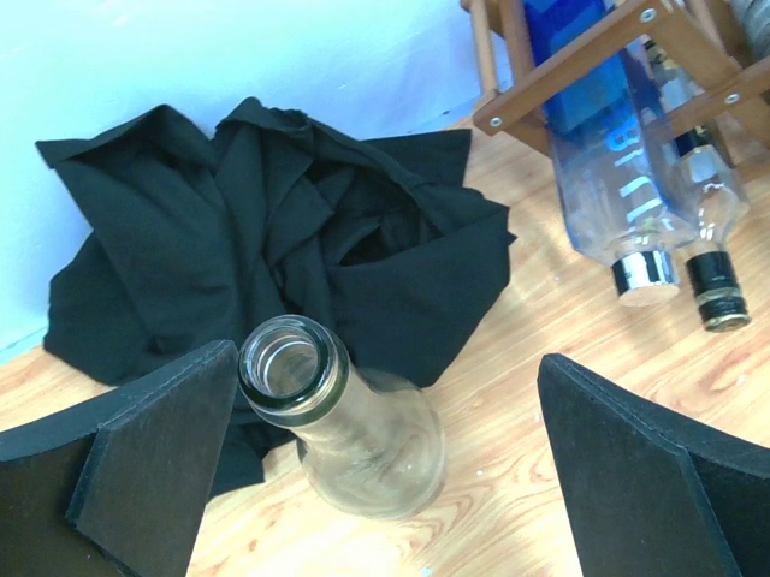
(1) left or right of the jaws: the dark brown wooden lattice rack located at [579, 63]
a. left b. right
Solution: b
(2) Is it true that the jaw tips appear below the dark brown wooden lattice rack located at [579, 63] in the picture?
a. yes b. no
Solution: a
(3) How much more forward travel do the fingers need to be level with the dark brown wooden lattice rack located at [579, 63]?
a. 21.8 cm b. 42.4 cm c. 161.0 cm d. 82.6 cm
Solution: a
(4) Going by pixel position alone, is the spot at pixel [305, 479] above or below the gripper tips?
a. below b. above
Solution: a
